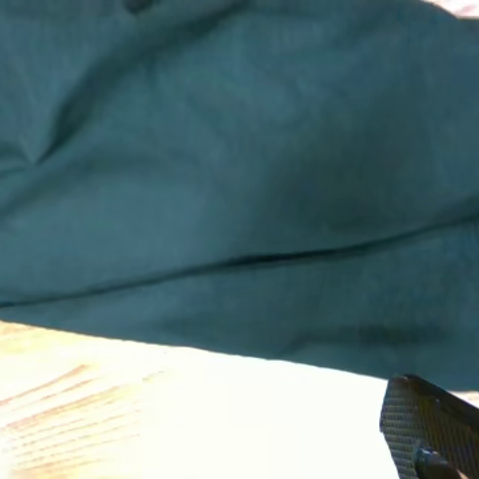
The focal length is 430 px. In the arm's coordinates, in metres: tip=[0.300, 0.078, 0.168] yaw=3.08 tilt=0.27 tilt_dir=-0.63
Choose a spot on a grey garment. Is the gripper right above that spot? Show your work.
Grey garment: at (278, 178)
Going straight down, the gripper lands at: (249, 215)
Gap right in the picture: about 0.016 m
Gap up in the picture: about 0.023 m
Picture right, in the arm's axes = (cos(yaw), sin(yaw)) = (cos(3.08), sin(3.08)) = (-0.998, 0.062)
Picture up, in the arm's axes = (-sin(yaw), cos(yaw)) = (-0.062, -0.998)
Move = gap right * picture right + gap up * picture up = 0.016 * (-0.998, 0.062) + 0.023 * (-0.062, -0.998) = (-0.017, -0.022) m
Target = tip + move = (0.300, 0.078) + (-0.017, -0.022) = (0.283, 0.056) m
Distance to move = sqrt((-0.017)^2 + (-0.022)^2) = 0.028 m
Lined up (within 0.02 m)? 0.028 >= 0.02, so no
